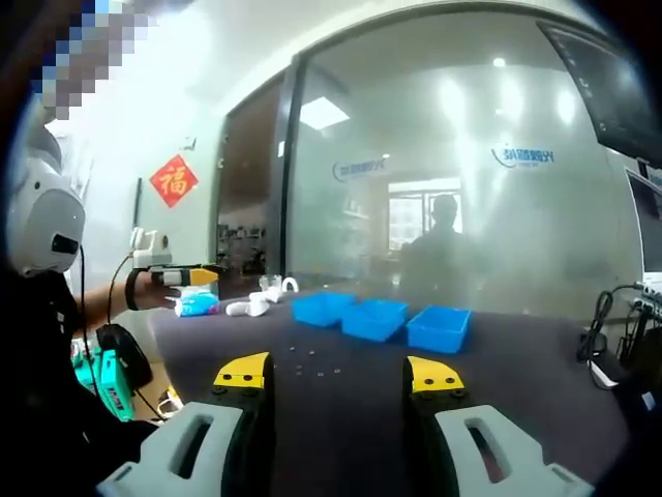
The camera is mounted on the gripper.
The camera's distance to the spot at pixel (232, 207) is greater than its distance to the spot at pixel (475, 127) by 94.2 centimetres.
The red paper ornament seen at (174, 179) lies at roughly 127.8 centimetres from the camera.
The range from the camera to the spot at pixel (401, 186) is 73.7 centimetres.
